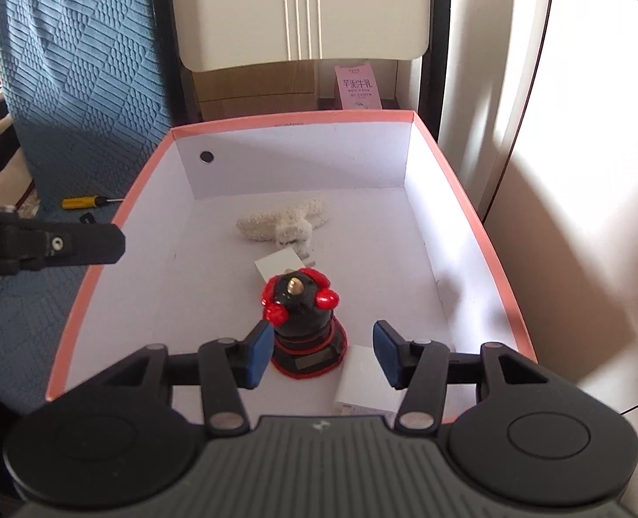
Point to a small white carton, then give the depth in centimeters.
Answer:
(366, 382), 24.2 centimeters

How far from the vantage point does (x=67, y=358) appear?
16.8 cm

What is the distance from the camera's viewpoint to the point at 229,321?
30.9 cm

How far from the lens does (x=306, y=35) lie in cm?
28.2

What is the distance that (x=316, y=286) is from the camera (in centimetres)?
23.4

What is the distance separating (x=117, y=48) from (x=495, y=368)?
0.45 meters

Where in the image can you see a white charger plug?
[276, 262]

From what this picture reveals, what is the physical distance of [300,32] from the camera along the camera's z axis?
0.919 feet

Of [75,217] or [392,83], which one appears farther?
[392,83]

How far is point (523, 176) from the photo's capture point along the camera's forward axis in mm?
362

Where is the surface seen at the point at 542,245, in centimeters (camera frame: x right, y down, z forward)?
(28.2, -1.6, 33.9)

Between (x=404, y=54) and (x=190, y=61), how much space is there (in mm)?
239

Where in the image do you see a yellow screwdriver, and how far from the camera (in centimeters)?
[84,201], 41.8 centimeters

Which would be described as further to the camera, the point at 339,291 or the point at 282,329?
the point at 339,291

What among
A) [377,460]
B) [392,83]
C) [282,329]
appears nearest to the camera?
[377,460]

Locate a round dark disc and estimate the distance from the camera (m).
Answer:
(206, 157), 0.365 m

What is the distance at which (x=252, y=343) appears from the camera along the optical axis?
0.328 ft

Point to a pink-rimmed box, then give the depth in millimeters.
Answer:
(140, 285), 283 millimeters

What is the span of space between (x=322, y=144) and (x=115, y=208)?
0.33 metres

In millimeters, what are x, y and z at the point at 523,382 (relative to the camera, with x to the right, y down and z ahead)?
(55, 34, 71)

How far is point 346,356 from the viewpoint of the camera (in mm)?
265

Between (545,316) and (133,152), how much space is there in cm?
58.4
